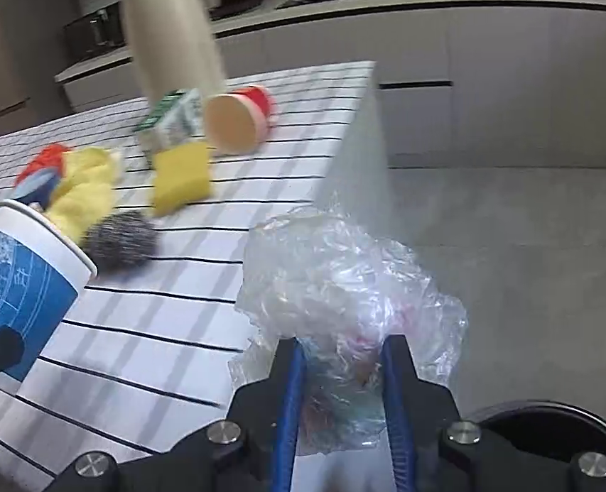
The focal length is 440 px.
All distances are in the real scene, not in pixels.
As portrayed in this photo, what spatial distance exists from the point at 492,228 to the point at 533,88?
623mm

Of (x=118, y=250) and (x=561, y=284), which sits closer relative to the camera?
(x=118, y=250)

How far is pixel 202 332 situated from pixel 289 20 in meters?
1.687

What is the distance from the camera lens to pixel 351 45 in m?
1.624

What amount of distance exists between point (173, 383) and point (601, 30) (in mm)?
1821

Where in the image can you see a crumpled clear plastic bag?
(340, 287)

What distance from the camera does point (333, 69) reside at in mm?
629

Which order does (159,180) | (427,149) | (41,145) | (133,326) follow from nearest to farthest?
1. (133,326)
2. (159,180)
3. (41,145)
4. (427,149)

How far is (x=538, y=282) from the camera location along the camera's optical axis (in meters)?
1.286

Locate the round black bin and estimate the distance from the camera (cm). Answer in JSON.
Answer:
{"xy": [583, 428], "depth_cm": 33.4}

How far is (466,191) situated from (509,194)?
188 millimetres

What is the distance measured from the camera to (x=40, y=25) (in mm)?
1981

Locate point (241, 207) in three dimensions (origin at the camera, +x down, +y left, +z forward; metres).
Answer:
(-0.033, 0.054, 0.377)

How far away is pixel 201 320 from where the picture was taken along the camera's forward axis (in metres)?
0.282

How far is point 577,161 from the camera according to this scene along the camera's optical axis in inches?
65.25

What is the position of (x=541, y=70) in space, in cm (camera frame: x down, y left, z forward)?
(-70.3, -94.2, 144.9)

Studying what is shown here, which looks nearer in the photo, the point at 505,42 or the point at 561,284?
the point at 561,284

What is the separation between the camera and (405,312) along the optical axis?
0.135m

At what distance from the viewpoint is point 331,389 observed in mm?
133
